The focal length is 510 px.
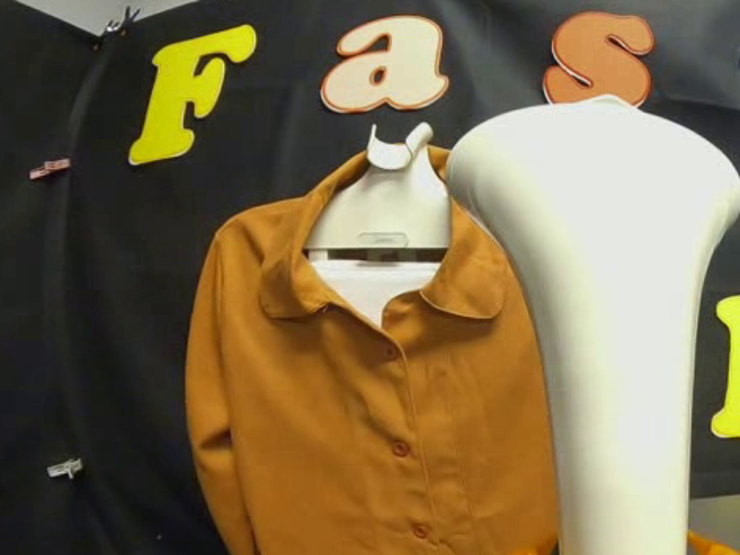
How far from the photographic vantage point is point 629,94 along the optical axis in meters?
0.75

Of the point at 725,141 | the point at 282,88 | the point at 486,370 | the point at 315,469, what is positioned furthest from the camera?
the point at 282,88

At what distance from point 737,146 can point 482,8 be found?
567 millimetres

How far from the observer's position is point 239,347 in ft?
1.58

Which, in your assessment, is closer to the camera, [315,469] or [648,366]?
[648,366]

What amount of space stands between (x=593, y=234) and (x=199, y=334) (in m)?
0.47

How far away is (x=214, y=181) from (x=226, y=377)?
1.865 feet

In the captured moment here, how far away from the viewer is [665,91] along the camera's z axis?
732 mm

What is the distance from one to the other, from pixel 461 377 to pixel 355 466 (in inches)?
5.55

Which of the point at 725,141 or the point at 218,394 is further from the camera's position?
the point at 725,141

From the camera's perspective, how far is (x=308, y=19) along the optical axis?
92.9 cm

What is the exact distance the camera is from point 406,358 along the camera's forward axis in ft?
1.42

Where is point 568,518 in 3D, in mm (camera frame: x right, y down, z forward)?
(40, 64, 100)

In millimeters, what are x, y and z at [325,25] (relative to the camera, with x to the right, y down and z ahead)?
(-156, -551, 917)

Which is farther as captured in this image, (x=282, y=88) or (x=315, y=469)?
(x=282, y=88)

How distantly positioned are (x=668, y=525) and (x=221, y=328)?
457mm

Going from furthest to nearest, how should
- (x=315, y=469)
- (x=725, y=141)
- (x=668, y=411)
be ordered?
(x=725, y=141) > (x=315, y=469) > (x=668, y=411)

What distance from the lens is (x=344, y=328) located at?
44.7 centimetres

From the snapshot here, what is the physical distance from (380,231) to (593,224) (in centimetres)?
36.5

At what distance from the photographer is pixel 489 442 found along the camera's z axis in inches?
16.19

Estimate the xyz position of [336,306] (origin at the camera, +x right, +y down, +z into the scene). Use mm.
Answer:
(-30, 27, 443)

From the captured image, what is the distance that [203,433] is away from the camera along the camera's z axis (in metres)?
0.49

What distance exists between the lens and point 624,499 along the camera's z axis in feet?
0.30
